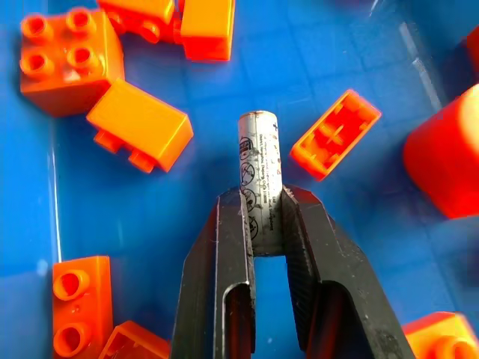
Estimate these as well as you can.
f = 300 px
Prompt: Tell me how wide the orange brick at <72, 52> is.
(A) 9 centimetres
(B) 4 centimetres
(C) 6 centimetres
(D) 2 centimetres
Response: (B) 4 centimetres

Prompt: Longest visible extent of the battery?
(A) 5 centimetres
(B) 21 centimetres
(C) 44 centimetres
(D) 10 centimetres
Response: (A) 5 centimetres

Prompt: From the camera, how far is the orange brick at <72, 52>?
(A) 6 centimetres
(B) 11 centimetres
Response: (B) 11 centimetres

